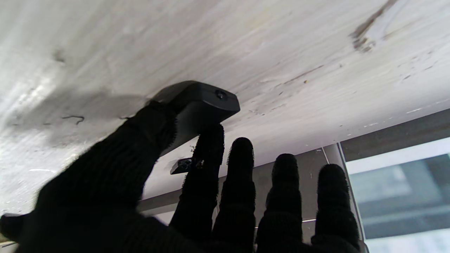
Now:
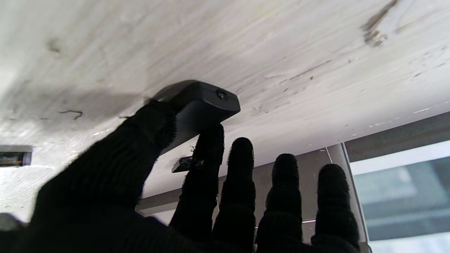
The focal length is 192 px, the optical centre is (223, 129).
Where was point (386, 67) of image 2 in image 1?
[376, 71]
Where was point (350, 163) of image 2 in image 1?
[346, 163]
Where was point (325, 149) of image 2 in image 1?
[321, 149]
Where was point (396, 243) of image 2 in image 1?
[391, 240]
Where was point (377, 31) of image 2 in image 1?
[366, 38]
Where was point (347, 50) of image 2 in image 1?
[338, 56]
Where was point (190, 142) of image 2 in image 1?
[190, 143]
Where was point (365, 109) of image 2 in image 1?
[359, 110]
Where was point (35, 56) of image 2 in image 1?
[41, 65]
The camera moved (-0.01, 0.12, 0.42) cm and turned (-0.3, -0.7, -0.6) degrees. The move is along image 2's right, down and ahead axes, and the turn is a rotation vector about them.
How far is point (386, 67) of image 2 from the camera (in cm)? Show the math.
In image 1: (376, 71)
Lens distortion: small
With the camera's turn undone = (376, 71) rotated by (0.3, 0.7, 0.6) degrees = (381, 71)
Parallax in x = 381 - 386 = -5 px, too small to triangulate
Estimated depth ≈ 12.5 cm
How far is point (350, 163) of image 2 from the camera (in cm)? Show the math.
In image 1: (346, 163)
Lens distortion: small
With the camera's turn undone = (346, 163) rotated by (0.3, 0.7, 0.6) degrees = (349, 164)
Parallax in x = 349 - 350 = -1 px, too small to triangulate
Estimated depth ≈ 42.2 cm
